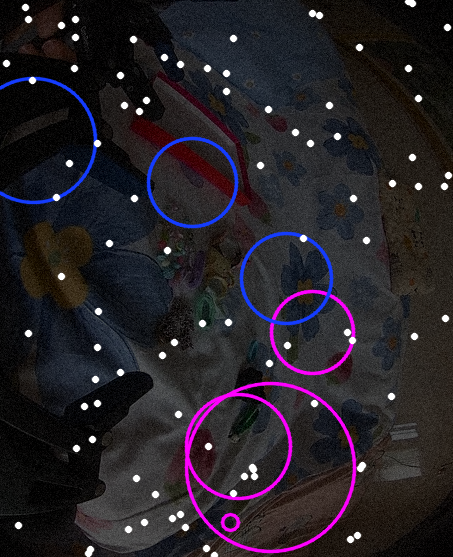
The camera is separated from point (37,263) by 12.9 centimeters.
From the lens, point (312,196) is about 60.5 centimeters away.
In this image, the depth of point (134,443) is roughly 15.9 centimeters.
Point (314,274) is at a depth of 61.0 centimeters.
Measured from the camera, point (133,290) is 19.7 centimeters away.
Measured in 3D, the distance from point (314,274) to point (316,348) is 22.7 centimeters.
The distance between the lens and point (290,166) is 62.0 centimeters.
